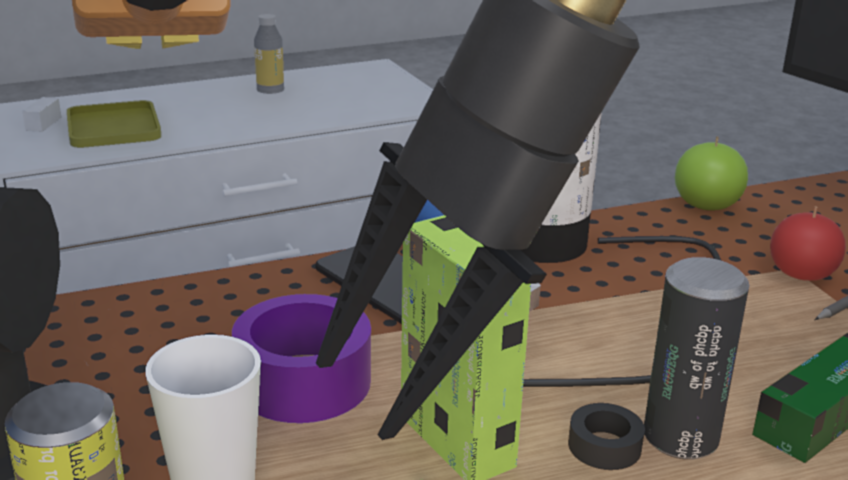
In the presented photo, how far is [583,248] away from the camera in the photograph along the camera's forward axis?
0.98 metres

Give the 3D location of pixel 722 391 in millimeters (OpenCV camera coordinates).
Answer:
(199, 101, 679)

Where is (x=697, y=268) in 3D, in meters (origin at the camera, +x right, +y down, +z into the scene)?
(0.179, 0.019, 0.669)

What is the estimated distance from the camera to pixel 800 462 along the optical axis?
27.70 inches

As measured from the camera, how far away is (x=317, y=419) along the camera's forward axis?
732mm

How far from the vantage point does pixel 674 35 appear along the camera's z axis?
469.1cm

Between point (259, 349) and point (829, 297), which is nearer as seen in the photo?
point (259, 349)

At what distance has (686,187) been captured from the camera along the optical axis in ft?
3.45

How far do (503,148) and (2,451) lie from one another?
0.39 metres

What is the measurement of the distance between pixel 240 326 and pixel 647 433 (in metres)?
0.30

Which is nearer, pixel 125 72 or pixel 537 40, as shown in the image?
pixel 537 40

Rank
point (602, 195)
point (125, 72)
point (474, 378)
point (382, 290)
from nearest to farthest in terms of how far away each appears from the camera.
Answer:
point (474, 378) < point (382, 290) < point (602, 195) < point (125, 72)

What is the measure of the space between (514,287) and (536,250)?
0.48 metres

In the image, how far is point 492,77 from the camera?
433mm

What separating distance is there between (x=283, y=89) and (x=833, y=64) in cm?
108.9

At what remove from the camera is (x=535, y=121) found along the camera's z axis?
43.4 cm

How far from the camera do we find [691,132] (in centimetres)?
356.0
